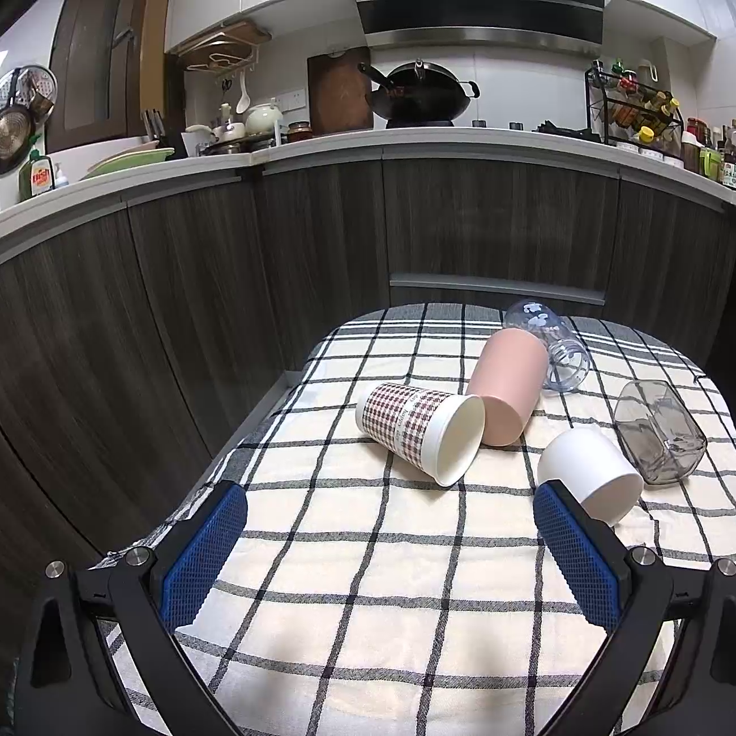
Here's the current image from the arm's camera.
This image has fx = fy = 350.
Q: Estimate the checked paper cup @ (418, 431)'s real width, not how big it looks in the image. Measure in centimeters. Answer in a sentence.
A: It measures about 6.1 centimetres.
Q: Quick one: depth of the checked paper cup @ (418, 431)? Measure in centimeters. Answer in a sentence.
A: It's roughly 24.8 centimetres from the lens.
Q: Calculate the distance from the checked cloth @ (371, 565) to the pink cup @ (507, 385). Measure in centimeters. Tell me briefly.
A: Close to 18.0 centimetres.
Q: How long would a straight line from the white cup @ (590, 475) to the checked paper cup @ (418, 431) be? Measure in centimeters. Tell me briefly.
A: ~12.5 centimetres
